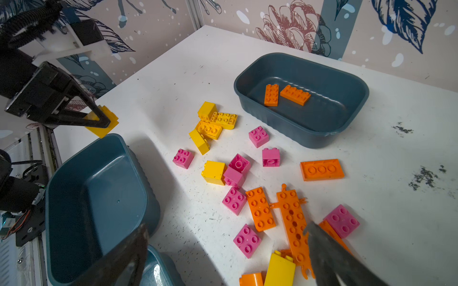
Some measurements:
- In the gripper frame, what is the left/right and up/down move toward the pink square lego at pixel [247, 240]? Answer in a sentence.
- To center the pink square lego at pixel [247, 240] on the tool axis, the gripper moves 3.0 centimeters right and 15.0 centimeters down.
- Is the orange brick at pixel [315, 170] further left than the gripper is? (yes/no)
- no
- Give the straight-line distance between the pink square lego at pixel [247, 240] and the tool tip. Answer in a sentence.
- The Euclidean distance from the gripper fingertips to the pink square lego at pixel [247, 240] is 17.9 centimeters.
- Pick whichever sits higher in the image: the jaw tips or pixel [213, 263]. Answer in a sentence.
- The jaw tips are higher in the image.
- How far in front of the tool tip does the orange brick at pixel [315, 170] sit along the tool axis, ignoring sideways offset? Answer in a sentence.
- Measured along the approach axis, the fingertips are short of the orange brick at pixel [315, 170] by 17.0 centimeters.
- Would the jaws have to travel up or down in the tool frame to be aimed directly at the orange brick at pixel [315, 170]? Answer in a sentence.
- In the tool frame, the vertical direction toward the orange brick at pixel [315, 170] is down.
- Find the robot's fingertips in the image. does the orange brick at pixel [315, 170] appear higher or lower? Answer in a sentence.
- The orange brick at pixel [315, 170] is higher in the image.
